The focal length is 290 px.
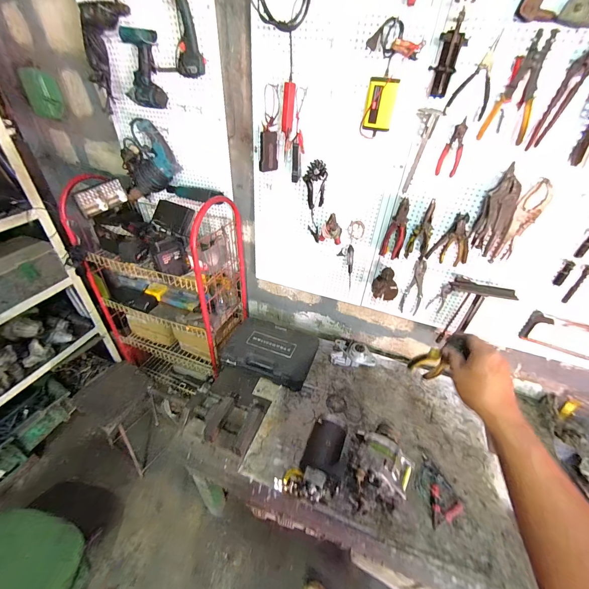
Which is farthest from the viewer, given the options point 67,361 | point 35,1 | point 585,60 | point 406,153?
point 67,361

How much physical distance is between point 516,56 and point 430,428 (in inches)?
45.25

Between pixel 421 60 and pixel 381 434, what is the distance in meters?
1.088

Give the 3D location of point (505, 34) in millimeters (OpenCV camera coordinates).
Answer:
(484, -597, 662)

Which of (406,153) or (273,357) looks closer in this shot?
(406,153)

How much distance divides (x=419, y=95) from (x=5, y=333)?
1820 millimetres

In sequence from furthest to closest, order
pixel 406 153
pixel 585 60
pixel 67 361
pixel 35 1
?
pixel 67 361 → pixel 35 1 → pixel 406 153 → pixel 585 60

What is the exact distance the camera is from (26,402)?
4.353ft

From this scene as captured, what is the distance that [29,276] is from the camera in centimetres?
117.7

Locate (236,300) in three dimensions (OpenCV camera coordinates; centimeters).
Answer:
(-28.8, 3.1, 144.6)

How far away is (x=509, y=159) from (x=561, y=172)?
12.7cm

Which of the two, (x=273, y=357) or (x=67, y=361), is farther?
(x=67, y=361)

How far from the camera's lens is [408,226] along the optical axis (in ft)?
3.244

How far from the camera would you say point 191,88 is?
956mm

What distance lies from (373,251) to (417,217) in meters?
0.198

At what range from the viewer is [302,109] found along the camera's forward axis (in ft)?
2.851

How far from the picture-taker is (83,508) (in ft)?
4.104

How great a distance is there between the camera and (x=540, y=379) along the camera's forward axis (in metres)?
1.243

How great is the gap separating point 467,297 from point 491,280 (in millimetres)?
94

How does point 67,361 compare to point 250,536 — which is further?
point 67,361

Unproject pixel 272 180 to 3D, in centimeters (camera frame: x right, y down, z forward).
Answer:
(-8.4, -43.0, 108.5)

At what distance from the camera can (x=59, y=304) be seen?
139.6 centimetres

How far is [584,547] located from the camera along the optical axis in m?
0.296
